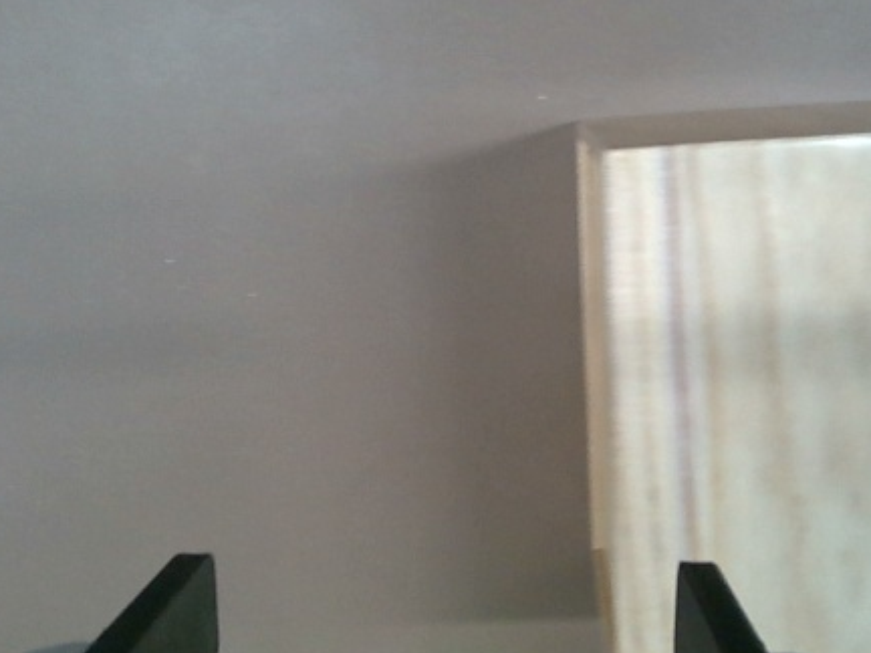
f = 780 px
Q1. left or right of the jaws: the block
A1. right

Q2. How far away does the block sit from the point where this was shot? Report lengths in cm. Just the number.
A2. 35.8

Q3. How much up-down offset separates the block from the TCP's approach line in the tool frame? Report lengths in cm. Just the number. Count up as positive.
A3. 4.5

